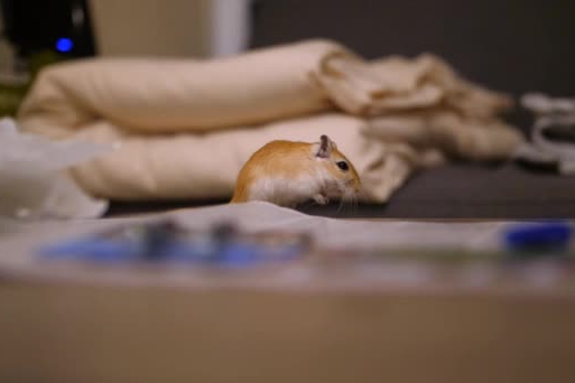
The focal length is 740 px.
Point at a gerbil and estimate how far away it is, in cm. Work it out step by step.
Position in the image: (297, 174)
Endpoints: (238, 177), (355, 170)
Apparent size = sqrt((355 - 238)^2 + (177 - 170)^2) = 117 px
True size: about 8.7 cm
Depth = focal length * true size / apparent size = 740 * 8.7 / 117 = 55.0 cm
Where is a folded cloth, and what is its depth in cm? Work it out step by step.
Position in the image: (260, 111)
Endpoints: (21, 121), (509, 104)
Apparent size = sqrt((509 - 21)^2 + (121 - 104)^2) = 488 px
True size: about 66.7 cm
Depth = focal length * true size / apparent size = 740 * 66.7 / 488 = 101.1 cm
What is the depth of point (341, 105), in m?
0.918
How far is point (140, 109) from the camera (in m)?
1.052
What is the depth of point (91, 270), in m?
0.406
